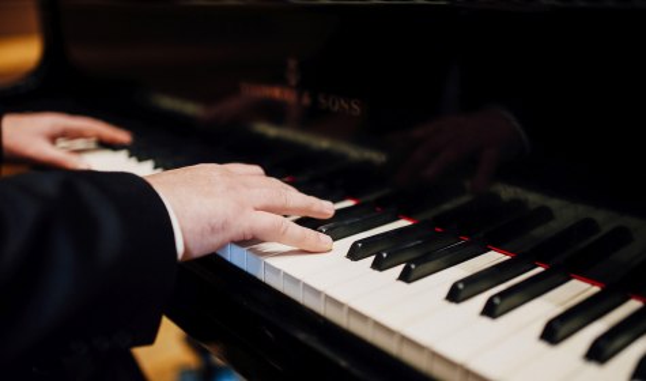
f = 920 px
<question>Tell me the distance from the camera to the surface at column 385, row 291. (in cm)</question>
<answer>65.6 cm</answer>
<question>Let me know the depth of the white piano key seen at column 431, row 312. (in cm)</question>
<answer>63.4 cm</answer>
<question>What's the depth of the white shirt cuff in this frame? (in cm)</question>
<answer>69.2 cm</answer>
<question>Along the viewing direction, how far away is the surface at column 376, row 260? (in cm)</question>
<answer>69.1 cm</answer>
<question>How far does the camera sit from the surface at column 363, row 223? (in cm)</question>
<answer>76.0 cm</answer>
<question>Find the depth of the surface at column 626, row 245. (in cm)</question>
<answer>67.6 cm</answer>
